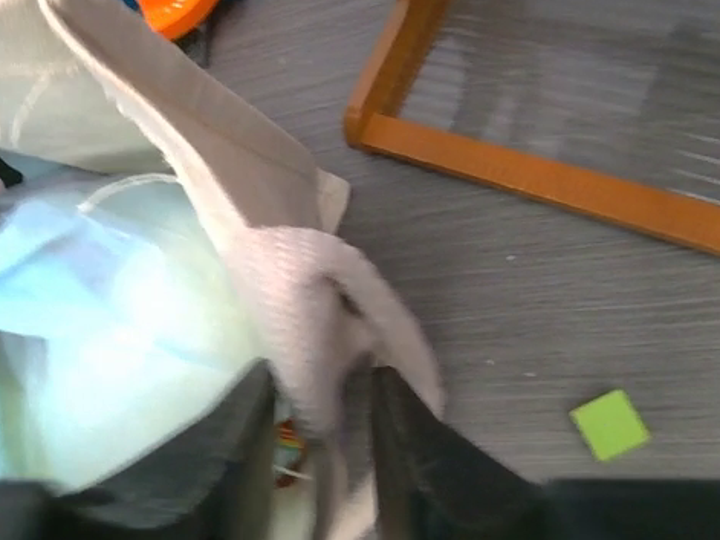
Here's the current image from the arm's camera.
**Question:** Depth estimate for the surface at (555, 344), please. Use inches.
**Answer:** 13.4

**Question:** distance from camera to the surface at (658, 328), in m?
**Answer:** 0.325

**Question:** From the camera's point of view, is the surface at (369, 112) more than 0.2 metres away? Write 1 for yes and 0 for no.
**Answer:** 1

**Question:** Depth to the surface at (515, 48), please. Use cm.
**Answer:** 39.6

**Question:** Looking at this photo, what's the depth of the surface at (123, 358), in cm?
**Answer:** 19.7

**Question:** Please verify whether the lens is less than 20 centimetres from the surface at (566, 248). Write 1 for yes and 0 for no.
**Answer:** 0

